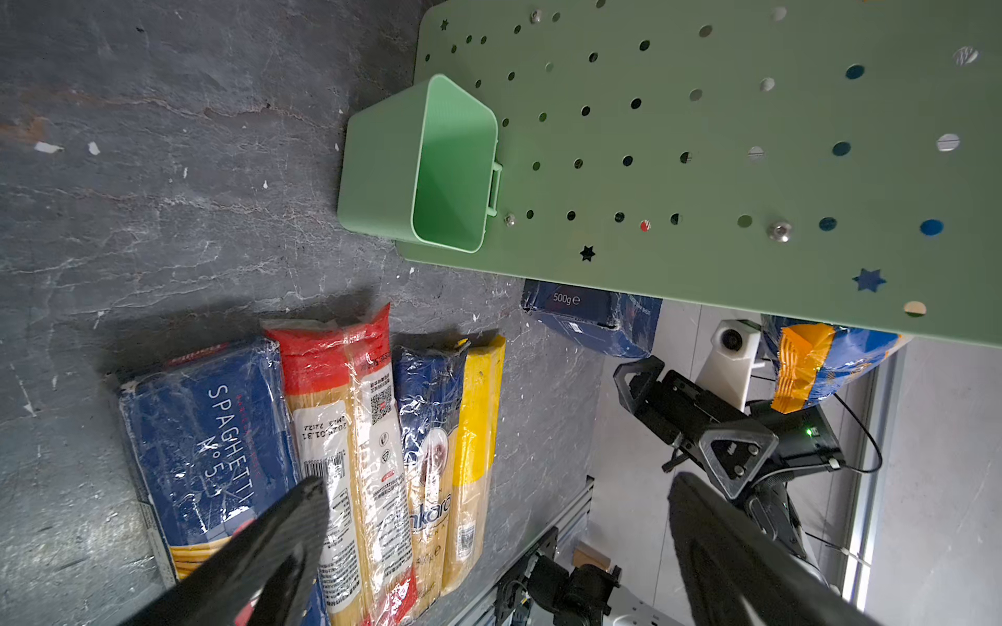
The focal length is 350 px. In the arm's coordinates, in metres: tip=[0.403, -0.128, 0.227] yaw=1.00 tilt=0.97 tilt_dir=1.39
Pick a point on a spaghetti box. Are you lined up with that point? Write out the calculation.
Spaghetti box: pixel (607, 320)
Going straight down, the gripper lands at: (240, 362)
Gap right in the picture ≈ 0.146 m
Gap up in the picture ≈ 0.018 m
Picture right, in the arm's axes = (cos(yaw), sin(yaw)) = (cos(1.00), sin(1.00)) = (0.540, 0.841)
Picture up, in the arm's axes = (-sin(yaw), cos(yaw)) = (-0.841, 0.540)
Move = gap right * picture right + gap up * picture up = 0.146 * (0.540, 0.841) + 0.018 * (-0.841, 0.540) = (0.064, 0.133) m
New position = tip + move = (0.403, -0.128) + (0.064, 0.133) = (0.467, 0.005) m
Length of the move = sqrt(0.064^2 + 0.133^2) = 0.148 m
Lined up (within 0.02 m)? 0.148 >= 0.02, so no
